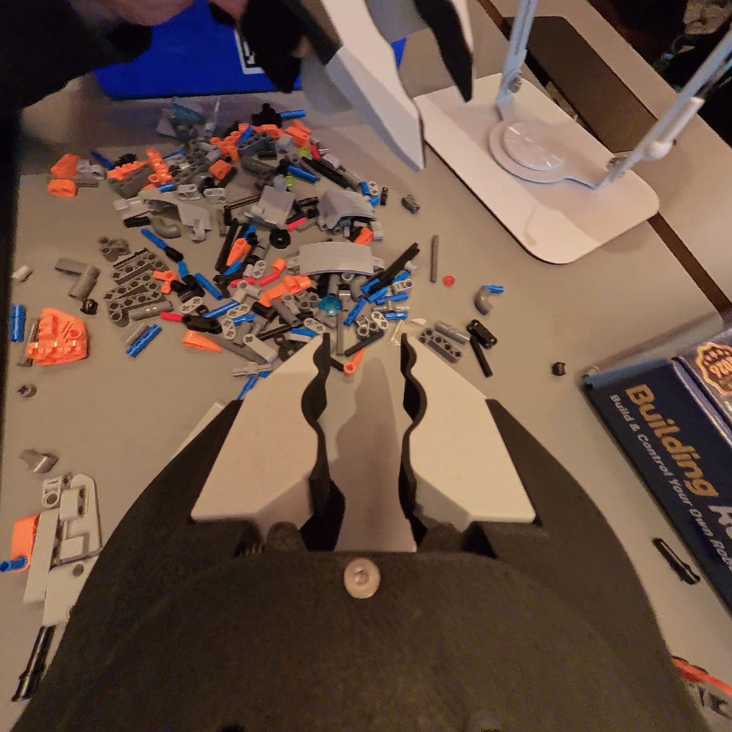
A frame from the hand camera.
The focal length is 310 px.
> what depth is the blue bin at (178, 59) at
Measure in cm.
25.1
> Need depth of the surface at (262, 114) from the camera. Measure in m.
0.269
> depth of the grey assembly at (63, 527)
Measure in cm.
15.2
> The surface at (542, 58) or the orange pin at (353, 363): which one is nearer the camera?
orange pin at (353, 363)
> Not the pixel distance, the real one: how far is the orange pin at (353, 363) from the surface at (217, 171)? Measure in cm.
19.2
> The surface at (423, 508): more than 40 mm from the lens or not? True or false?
True.
